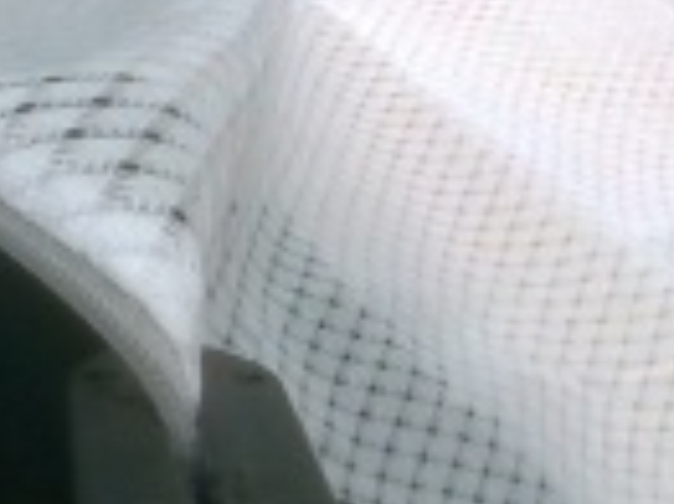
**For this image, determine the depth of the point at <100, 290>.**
4.1 inches

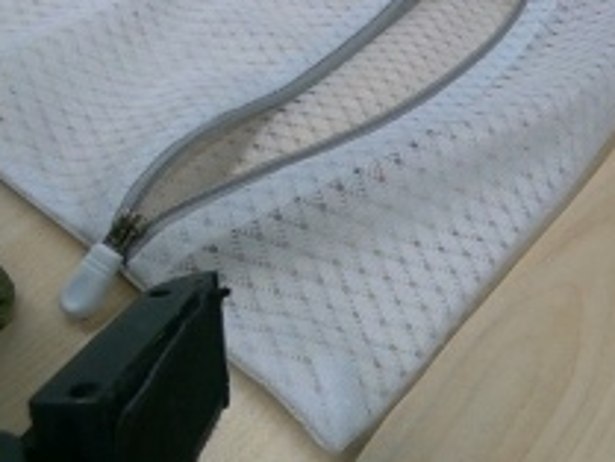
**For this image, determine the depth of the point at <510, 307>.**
6.5 inches

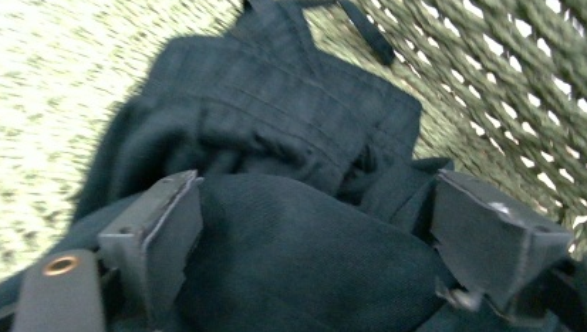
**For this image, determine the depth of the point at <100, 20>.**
6.7 inches

